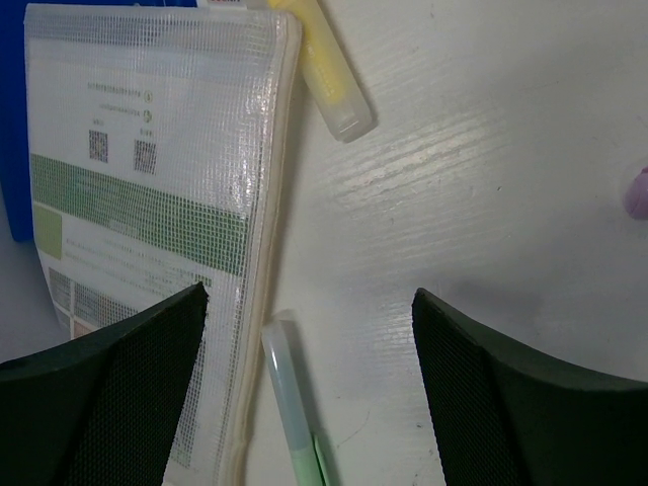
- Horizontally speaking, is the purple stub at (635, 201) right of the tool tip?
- yep
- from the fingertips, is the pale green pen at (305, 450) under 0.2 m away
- yep
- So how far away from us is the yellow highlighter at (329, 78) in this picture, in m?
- 0.200 m
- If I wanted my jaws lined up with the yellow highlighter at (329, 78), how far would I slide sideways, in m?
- right 0.008 m
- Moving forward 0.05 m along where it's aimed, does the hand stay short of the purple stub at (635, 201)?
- nope
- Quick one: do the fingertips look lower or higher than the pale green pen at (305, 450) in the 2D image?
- higher
